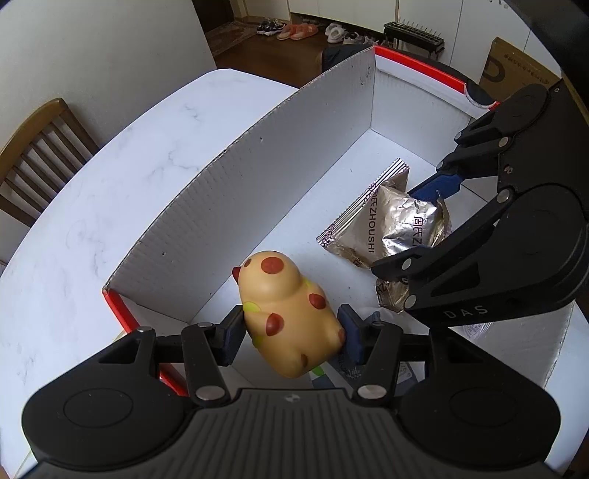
From this vantage point, how far off is the point at (447, 60)? Answer in a sentence.
Looking through the camera, the point at (447, 60) is about 1194 mm away.
From this vantage point, how far off is the point at (307, 96)? Answer in a sentence.
Looking through the camera, the point at (307, 96) is about 173 mm away.
From this vantage point, how far off is the point at (296, 238)? Answer in a sentence.
Looking through the camera, the point at (296, 238) is about 239 mm away.
From this vantage point, how far off is the point at (486, 67)? Answer in a sentence.
Looking through the camera, the point at (486, 67) is about 931 mm away.
From this vantage point, how far off is the point at (117, 246)? Answer in a sentence.
Looking through the camera, the point at (117, 246) is about 266 mm away.
From this vantage point, how far off is the point at (451, 374)? Answer in a sentence.
Looking through the camera, the point at (451, 374) is about 61 mm away.
Depth estimate for the point at (339, 19), please. Answer in a sentence.
By my estimate, the point at (339, 19) is 1494 mm from the camera.
